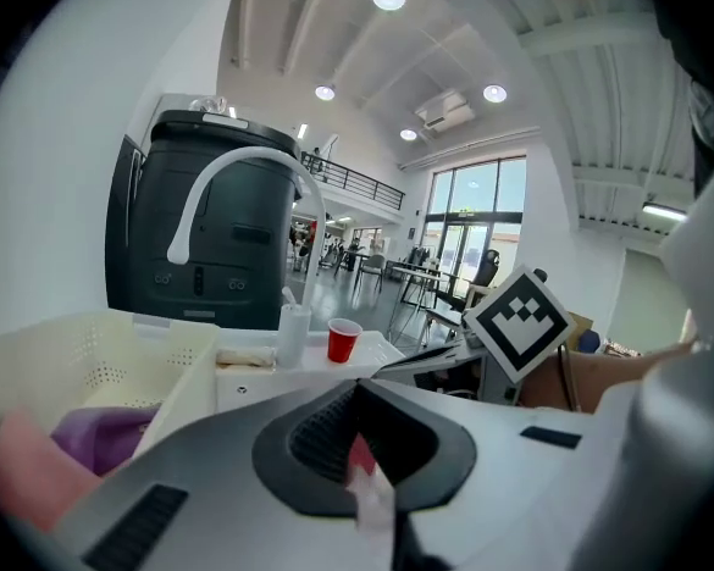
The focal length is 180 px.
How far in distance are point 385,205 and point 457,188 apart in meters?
2.45

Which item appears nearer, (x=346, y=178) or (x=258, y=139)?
(x=258, y=139)

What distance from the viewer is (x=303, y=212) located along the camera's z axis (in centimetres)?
573.9

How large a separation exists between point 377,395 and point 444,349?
14.3 centimetres

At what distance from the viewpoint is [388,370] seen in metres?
0.19

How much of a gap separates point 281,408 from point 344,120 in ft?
22.26

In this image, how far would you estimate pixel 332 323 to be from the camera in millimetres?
384

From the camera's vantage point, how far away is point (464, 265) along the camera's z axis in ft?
15.79

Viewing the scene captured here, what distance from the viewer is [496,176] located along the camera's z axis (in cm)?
389.0

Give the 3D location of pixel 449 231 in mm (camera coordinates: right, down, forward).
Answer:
(2853, -1667, 5223)

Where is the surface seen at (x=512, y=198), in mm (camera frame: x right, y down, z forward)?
(3893, -2179, 3587)

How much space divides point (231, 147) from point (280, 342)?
562 millimetres

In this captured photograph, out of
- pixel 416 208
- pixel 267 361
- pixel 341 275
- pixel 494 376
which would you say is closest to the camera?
pixel 494 376

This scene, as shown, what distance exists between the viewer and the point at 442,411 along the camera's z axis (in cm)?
6.3

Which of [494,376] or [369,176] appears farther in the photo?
[369,176]

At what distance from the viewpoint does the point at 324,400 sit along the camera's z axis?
0.07 metres

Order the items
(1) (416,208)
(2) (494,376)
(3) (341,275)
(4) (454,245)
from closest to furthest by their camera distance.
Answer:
(2) (494,376) < (3) (341,275) < (4) (454,245) < (1) (416,208)

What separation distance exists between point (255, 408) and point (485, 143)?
20.563ft

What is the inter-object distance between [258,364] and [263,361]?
10mm

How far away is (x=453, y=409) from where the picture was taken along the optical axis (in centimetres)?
6.4

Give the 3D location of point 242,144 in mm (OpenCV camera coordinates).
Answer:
(-333, -415, 406)

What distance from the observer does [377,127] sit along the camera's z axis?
16.054 ft

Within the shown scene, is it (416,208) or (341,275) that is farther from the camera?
(416,208)
